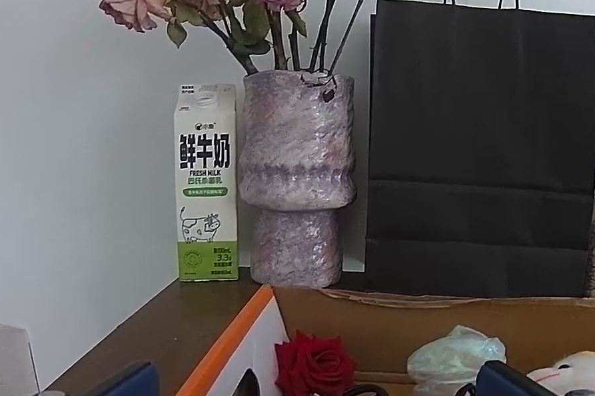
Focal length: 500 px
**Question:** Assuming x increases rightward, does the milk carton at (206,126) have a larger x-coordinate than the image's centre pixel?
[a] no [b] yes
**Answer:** [a]

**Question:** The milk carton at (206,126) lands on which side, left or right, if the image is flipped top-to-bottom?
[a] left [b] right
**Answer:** [a]

